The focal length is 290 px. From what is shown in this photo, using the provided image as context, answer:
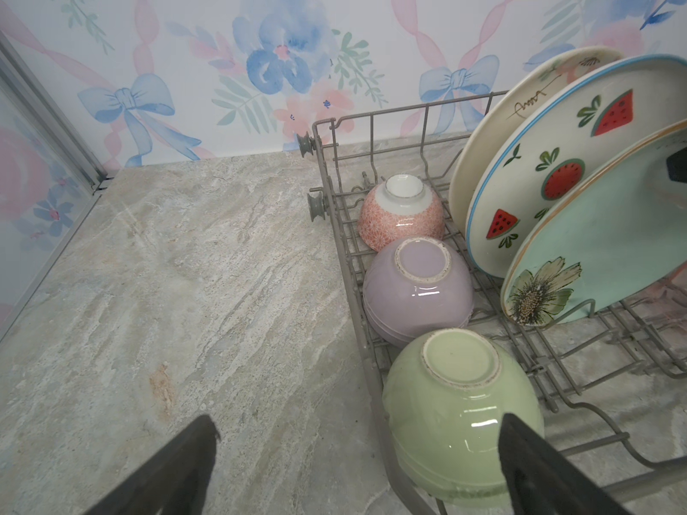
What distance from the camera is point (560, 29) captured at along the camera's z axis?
476mm

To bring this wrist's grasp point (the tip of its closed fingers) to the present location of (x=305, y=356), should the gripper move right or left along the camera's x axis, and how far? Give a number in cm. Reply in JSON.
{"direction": "left", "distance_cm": 4.1}

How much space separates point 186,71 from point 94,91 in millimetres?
153

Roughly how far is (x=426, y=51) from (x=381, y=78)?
8.1 cm

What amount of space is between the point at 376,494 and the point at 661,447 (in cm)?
23.3

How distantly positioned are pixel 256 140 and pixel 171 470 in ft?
1.86

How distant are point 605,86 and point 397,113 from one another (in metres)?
0.38

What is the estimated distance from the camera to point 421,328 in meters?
0.25

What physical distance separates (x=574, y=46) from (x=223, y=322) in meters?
0.70

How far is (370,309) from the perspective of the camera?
0.27m

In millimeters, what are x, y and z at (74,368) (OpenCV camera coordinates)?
(-275, 107, 306)

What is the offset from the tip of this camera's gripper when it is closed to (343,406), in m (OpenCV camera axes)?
(-0.003, 0.074, 0.168)

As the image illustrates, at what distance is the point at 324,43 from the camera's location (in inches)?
18.45

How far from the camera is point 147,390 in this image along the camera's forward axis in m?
0.28

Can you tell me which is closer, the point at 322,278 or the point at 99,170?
the point at 322,278

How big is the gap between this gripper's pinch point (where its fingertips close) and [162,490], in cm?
5.2

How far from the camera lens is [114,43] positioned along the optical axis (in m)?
0.45

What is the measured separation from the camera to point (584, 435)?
0.23 m

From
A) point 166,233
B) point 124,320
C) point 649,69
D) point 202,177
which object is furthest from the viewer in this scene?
point 202,177

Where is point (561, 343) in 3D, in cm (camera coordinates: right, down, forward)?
(21.9, 8.1, 27.6)

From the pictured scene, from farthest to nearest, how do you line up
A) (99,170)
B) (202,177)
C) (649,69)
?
(99,170), (202,177), (649,69)

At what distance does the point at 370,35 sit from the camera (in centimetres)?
46.6

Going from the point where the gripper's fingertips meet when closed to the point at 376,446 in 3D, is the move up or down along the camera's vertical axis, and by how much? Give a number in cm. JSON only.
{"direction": "down", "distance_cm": 9.6}

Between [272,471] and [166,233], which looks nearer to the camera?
[272,471]

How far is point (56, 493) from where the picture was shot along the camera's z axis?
0.783 ft

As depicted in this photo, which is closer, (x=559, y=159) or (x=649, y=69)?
(x=649, y=69)

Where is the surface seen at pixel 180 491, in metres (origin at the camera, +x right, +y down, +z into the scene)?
(-0.043, 0.058, 0.077)
